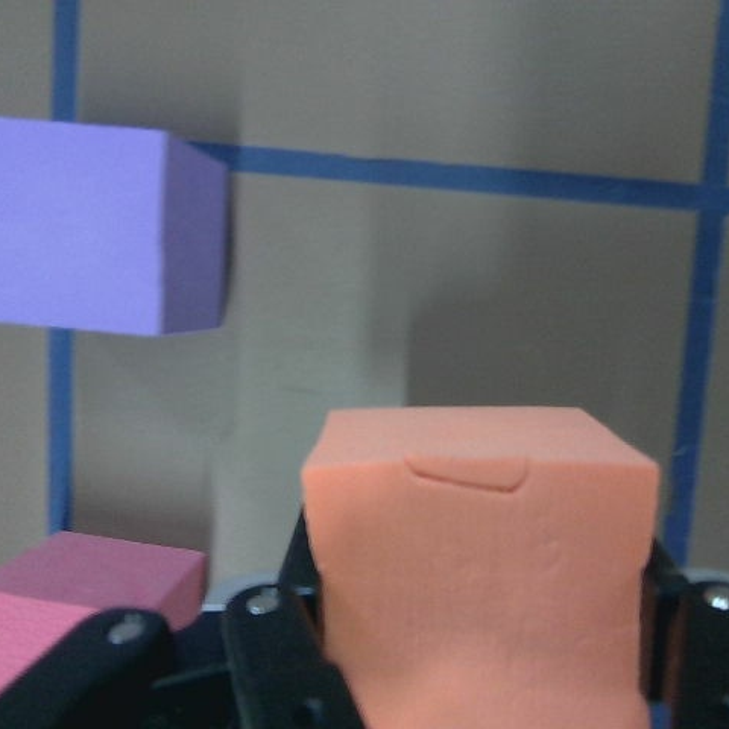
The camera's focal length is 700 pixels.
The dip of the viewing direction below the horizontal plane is 82°.
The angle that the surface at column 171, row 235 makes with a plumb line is 1°.
